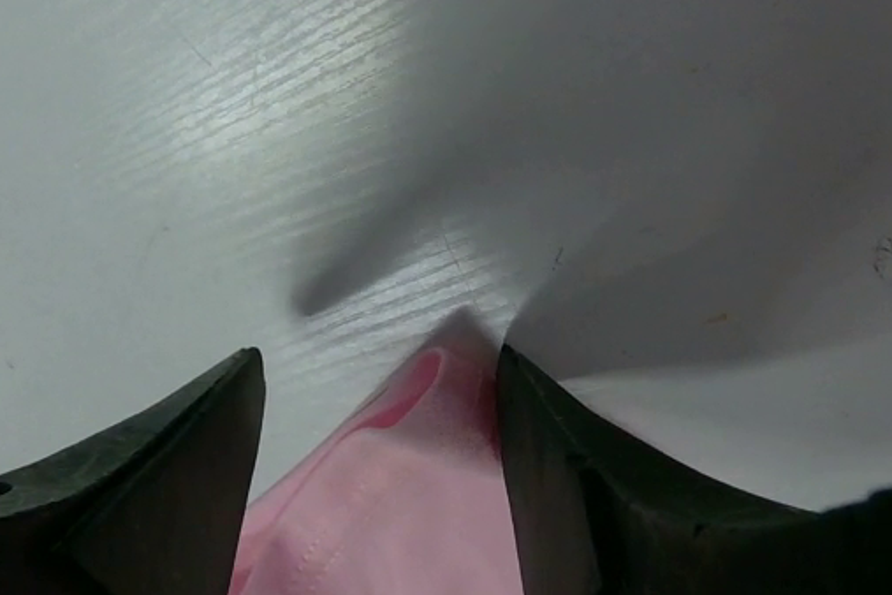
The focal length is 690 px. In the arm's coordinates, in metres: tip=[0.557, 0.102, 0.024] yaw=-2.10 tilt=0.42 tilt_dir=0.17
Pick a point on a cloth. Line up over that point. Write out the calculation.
Cloth: pixel (375, 594)
Spot straight below the gripper: (382, 359)
Gap right in the image ≈ 0.000 m
Gap up in the image ≈ -0.068 m
Image right, in the arm's axes = (cos(yaw), sin(yaw)) = (cos(-2.10), sin(-2.10)) = (-0.505, -0.863)
Image up, in the arm's axes = (-sin(yaw), cos(yaw)) = (0.863, -0.505)
Move = gap right × image right + gap up × image up = 0.000 × (-0.505, -0.863) + (-0.068) × (0.863, -0.505) = (-0.059, 0.034) m
New position = tip + move = (0.557, 0.102) + (-0.059, 0.034) = (0.498, 0.136) m
Distance to move = √((-0.059)² + 0.034²) = 0.068 m
Lined up to begin with (within 0.02 m)? 0.068 ≥ 0.02, so no
